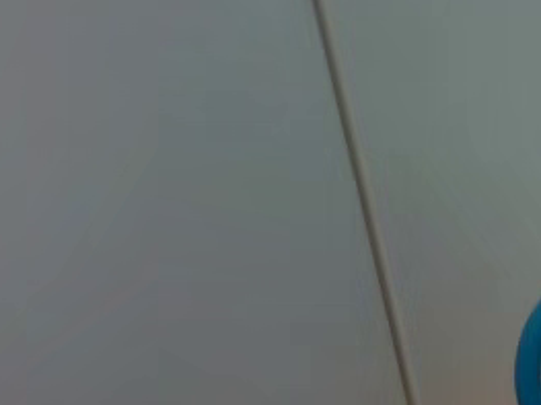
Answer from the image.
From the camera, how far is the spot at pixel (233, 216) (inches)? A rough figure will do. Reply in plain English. In this image, the depth of the spot at pixel (233, 216) is roughly 16 in.
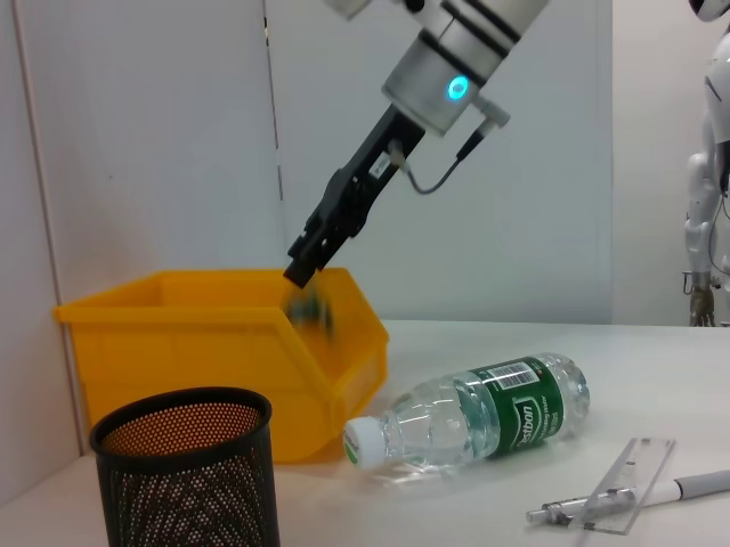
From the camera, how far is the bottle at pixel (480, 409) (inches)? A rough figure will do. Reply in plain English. In this image, the depth of the bottle at pixel (480, 409) is roughly 18 in.
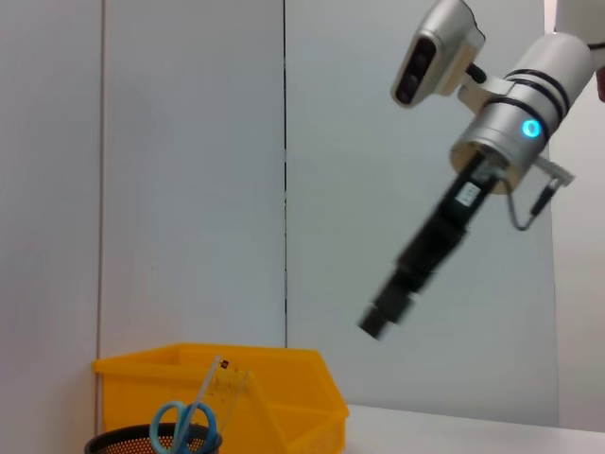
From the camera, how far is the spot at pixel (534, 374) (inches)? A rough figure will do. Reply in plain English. In this image, the depth of the spot at pixel (534, 374) is roughly 31 in.
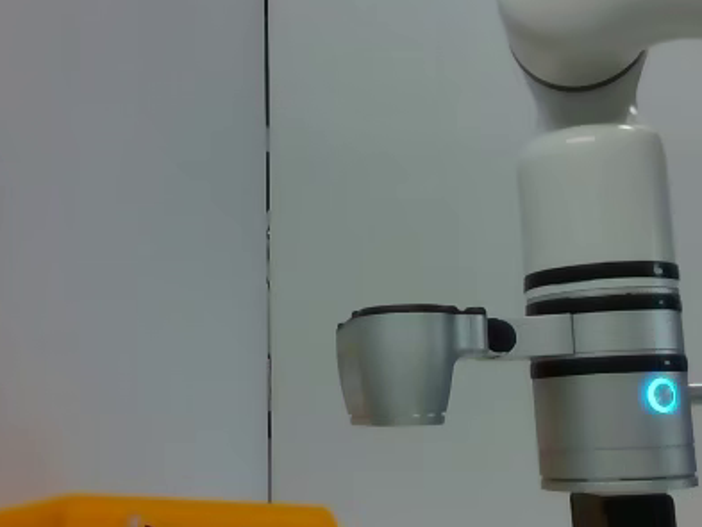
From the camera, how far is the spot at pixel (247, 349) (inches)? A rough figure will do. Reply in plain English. In this image, the depth of the spot at pixel (247, 349) is roughly 36 in.
